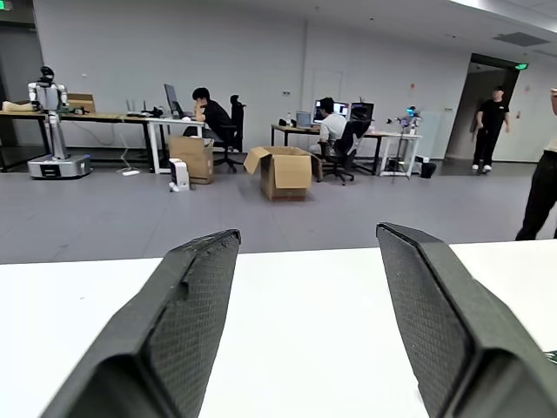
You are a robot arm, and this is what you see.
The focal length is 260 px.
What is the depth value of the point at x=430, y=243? 2.8 inches
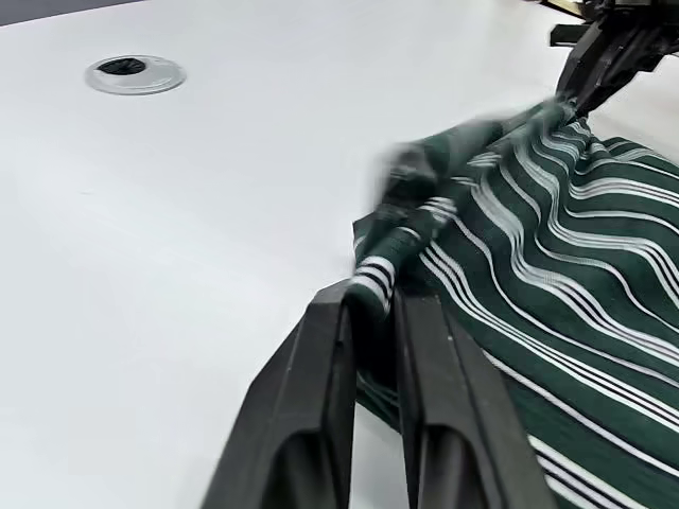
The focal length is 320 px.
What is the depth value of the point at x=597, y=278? 5.8 inches
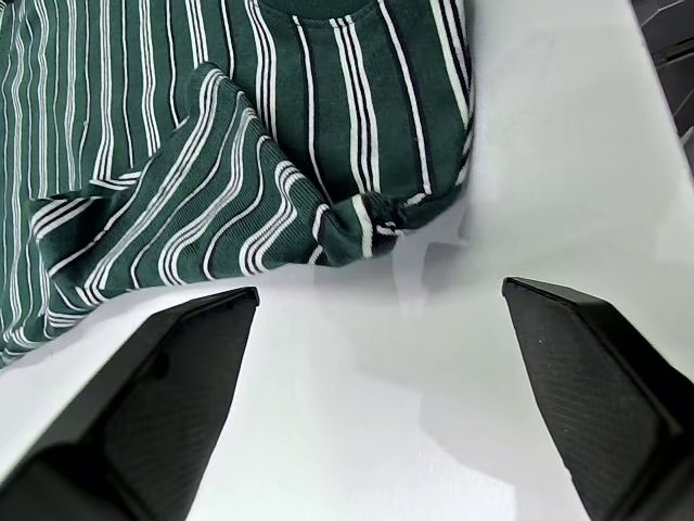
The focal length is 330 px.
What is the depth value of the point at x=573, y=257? 4.5 inches
